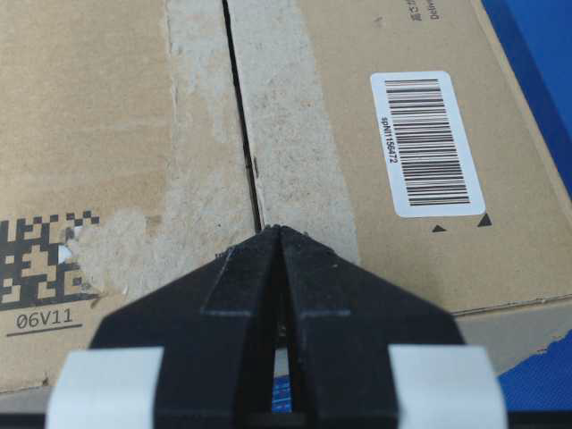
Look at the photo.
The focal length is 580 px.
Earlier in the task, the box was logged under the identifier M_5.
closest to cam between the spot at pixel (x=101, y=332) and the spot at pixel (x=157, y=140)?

The spot at pixel (x=101, y=332).

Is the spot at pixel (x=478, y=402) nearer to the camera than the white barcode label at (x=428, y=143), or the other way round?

The spot at pixel (x=478, y=402).

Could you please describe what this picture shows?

A black gripper with pale tips is positioned over a worn brown cardboard box that has printed markings and a label, resting on a blue surface.

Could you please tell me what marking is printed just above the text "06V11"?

It is a black, blocky pattern of squares, partly torn away.

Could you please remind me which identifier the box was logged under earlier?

M_5

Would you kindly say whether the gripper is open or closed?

The gripper appears to be closed, with its dark fingers meeting in the middle.

